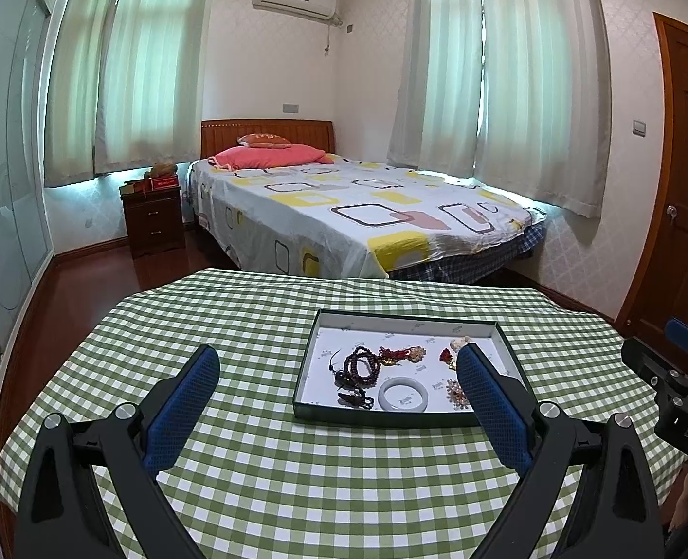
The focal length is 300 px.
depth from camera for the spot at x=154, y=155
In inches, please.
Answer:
72.7 in
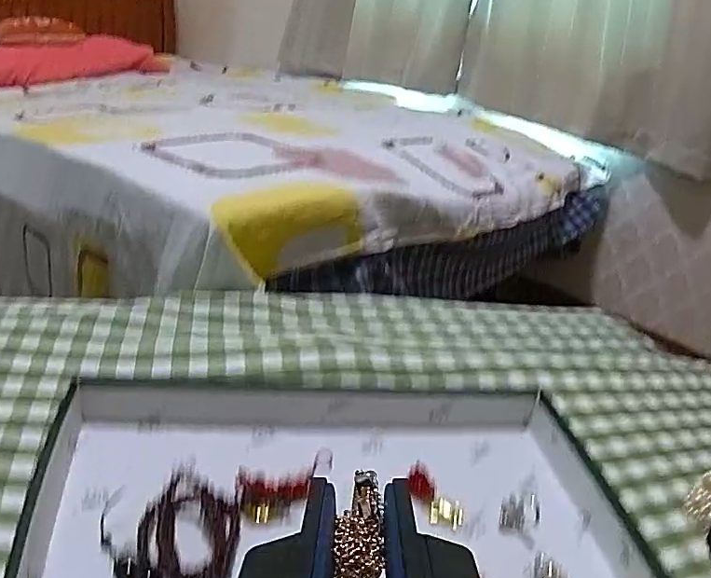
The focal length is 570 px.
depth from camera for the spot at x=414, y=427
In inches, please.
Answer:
15.5 in
